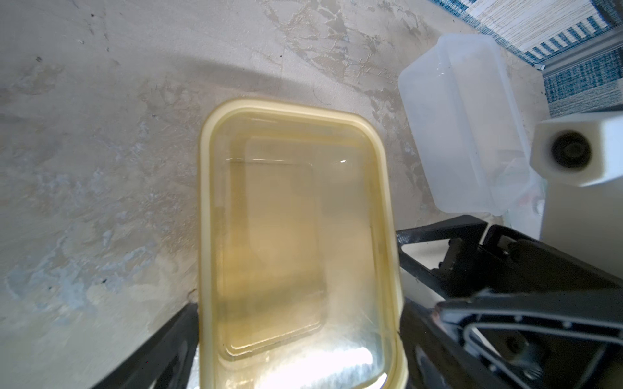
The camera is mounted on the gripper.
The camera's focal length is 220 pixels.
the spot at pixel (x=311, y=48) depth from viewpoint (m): 0.226
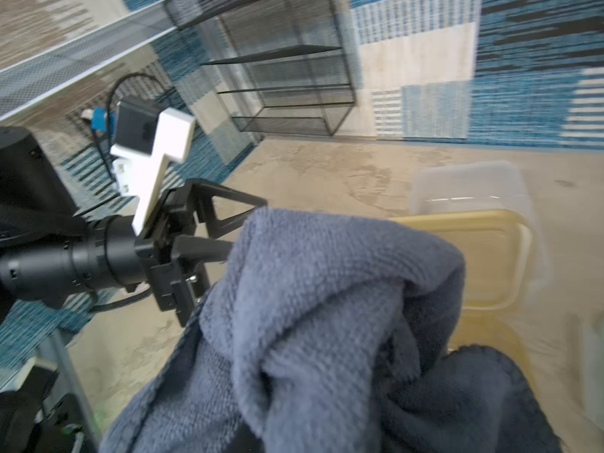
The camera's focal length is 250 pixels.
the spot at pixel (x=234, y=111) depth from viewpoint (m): 0.841
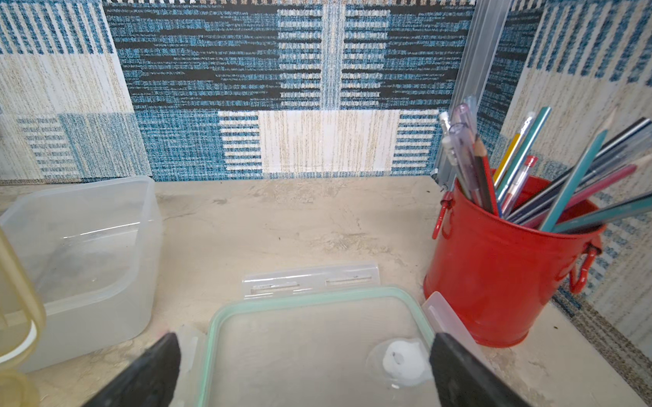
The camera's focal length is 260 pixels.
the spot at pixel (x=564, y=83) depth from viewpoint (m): 0.315
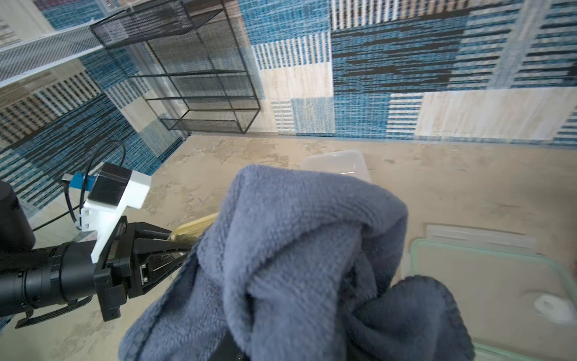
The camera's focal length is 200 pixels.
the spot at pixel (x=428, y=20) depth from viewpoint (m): 0.394
